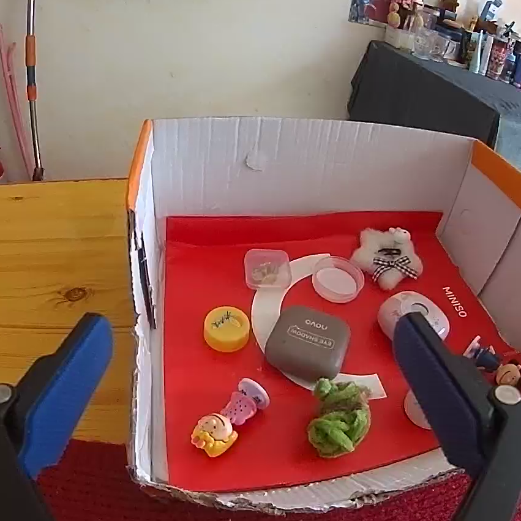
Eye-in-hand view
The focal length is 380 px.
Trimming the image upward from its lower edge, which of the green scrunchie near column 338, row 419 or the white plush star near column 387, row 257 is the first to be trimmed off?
the green scrunchie
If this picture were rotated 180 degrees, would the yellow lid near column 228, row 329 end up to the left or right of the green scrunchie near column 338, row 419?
right
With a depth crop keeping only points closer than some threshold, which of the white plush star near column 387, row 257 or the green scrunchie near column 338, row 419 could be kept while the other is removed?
the green scrunchie
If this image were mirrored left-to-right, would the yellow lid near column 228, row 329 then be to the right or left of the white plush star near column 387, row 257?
right
